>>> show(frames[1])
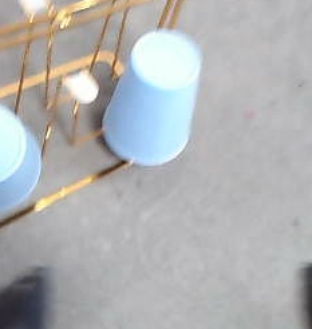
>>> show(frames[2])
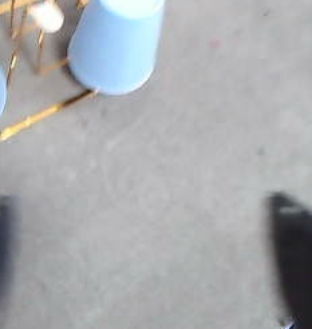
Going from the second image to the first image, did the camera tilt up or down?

up

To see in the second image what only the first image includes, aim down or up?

up

